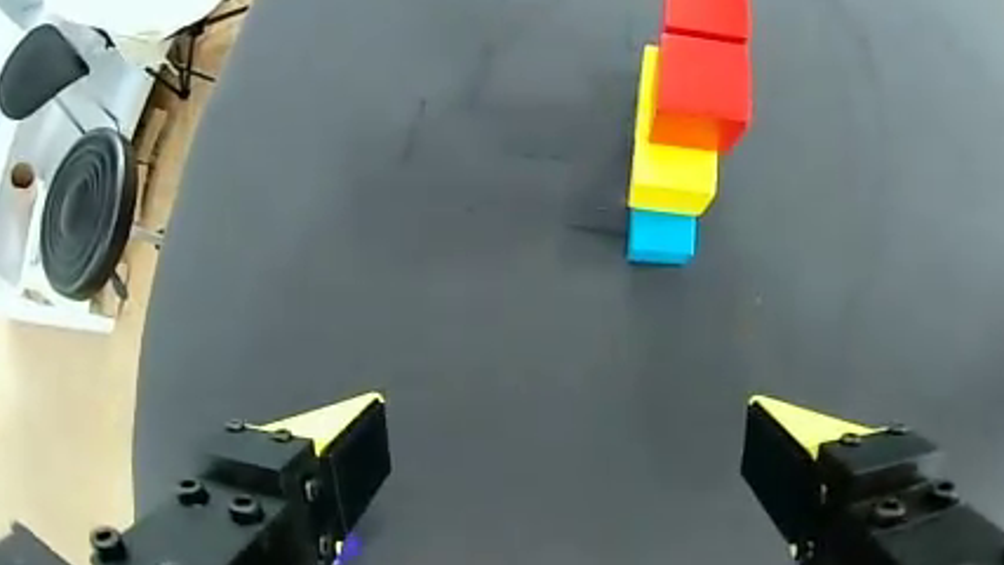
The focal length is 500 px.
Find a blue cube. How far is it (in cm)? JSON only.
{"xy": [664, 236], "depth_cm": 23.0}
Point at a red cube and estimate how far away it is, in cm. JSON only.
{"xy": [699, 71], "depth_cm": 15.7}
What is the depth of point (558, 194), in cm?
27.0
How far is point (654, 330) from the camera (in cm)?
25.1
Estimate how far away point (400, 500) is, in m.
0.232
